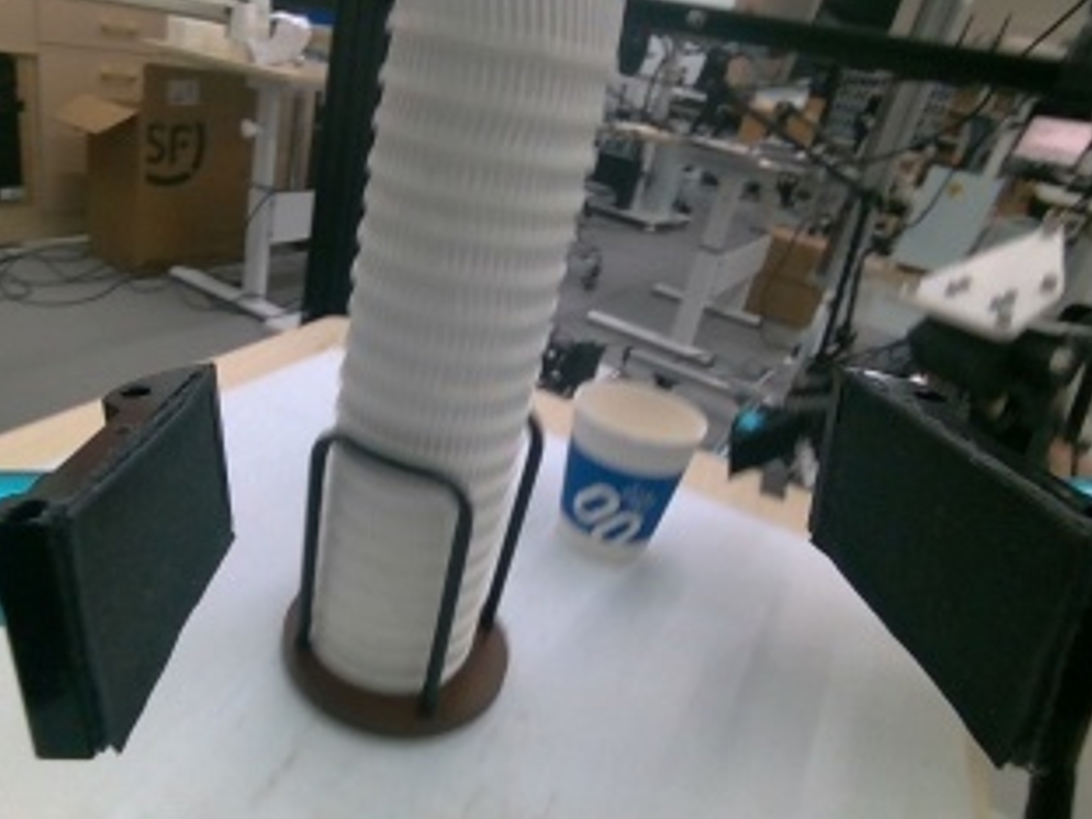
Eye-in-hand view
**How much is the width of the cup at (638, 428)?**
about 64 millimeters

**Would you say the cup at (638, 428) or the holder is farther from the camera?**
the cup

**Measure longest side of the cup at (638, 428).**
about 102 millimeters

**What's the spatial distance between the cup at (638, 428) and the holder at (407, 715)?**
about 206 millimeters

